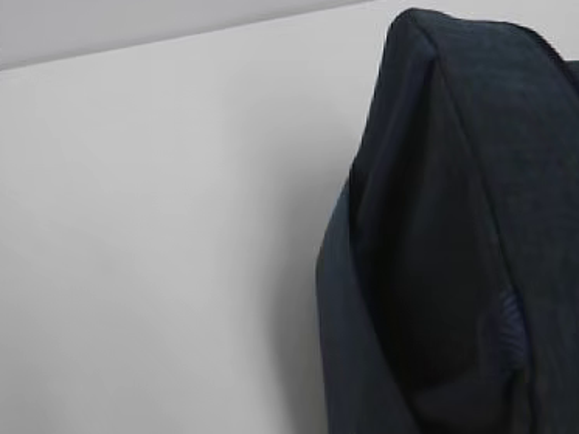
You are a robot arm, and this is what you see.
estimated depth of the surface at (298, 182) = 0.457 metres
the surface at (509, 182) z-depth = 0.214 metres
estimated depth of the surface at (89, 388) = 0.366 metres
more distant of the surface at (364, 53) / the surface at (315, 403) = the surface at (364, 53)
